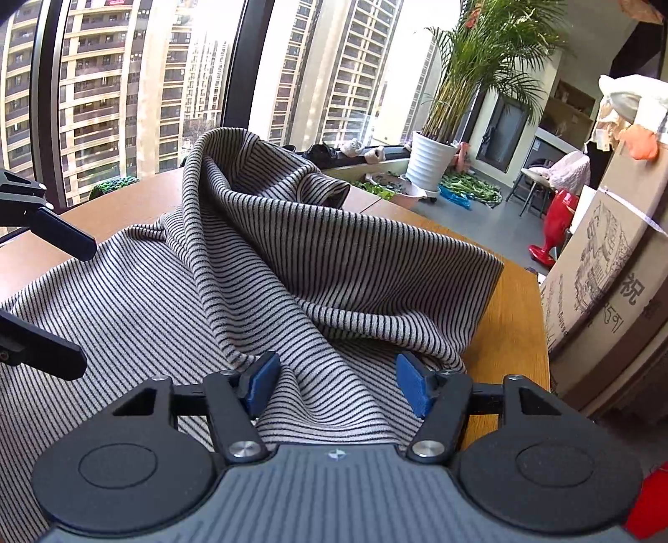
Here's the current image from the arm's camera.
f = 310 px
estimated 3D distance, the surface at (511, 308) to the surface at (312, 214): 0.252 m
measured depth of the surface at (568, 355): 0.466 m
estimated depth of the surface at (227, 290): 0.178 m
